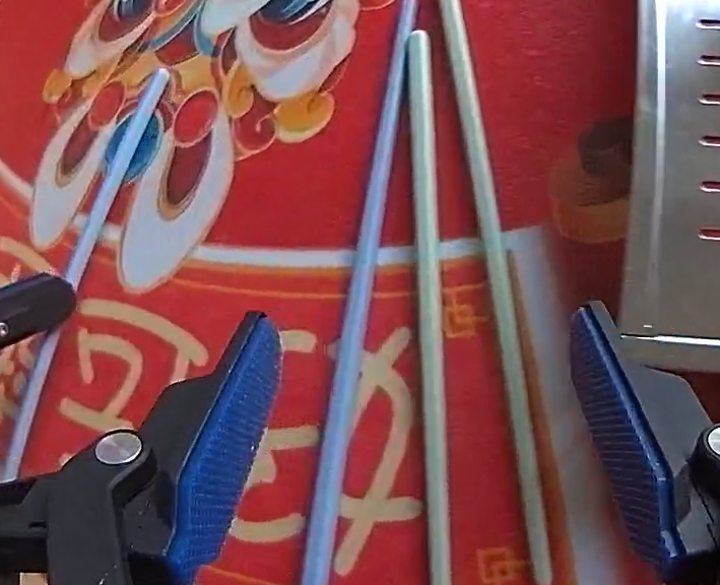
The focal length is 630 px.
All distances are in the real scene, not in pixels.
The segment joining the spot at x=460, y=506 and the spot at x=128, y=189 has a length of 19.1 centimetres.
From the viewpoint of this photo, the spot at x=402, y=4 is 23.3 centimetres away.
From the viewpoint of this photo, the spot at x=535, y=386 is 18.0 centimetres away.
